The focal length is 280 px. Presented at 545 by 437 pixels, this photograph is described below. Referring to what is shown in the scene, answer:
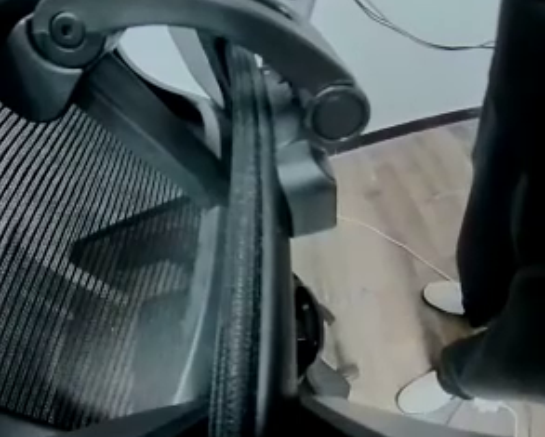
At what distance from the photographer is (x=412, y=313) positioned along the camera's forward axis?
0.95 m

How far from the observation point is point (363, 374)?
2.857 ft

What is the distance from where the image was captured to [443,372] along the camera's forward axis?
2.189ft

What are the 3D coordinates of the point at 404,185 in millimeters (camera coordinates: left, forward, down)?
(-632, 1306, -174)

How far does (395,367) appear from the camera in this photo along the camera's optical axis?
85.3 cm

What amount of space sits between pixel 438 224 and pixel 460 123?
729 millimetres

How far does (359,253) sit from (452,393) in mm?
648

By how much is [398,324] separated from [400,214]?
501 millimetres

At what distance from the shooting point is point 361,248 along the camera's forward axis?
1.18 metres

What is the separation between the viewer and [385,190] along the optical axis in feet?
4.33

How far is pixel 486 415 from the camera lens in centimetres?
66.9

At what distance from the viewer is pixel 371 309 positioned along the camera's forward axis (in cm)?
100.8

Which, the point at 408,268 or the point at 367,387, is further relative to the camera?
the point at 408,268

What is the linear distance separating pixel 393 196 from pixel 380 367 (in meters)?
0.78

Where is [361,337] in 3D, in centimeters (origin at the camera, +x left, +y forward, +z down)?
(-33.8, 95.4, 43.4)

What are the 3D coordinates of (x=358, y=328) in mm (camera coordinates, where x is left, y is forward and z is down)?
(-329, 981, 407)

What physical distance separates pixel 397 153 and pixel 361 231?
527 mm

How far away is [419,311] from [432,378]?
10.36 inches

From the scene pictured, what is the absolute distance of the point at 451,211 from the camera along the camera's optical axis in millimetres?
1141
